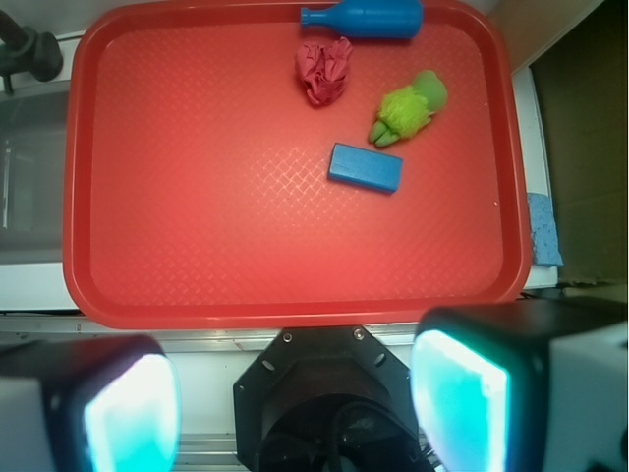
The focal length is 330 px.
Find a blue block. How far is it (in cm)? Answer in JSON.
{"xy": [365, 167], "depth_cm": 27.7}
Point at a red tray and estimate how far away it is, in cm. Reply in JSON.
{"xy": [197, 257], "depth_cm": 28.5}
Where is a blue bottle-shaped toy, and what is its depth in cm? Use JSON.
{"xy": [367, 19], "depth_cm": 27.8}
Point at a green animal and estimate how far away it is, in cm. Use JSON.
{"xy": [408, 107], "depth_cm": 26.7}
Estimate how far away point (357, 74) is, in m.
0.299
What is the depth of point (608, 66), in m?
0.226
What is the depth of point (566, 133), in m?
0.280
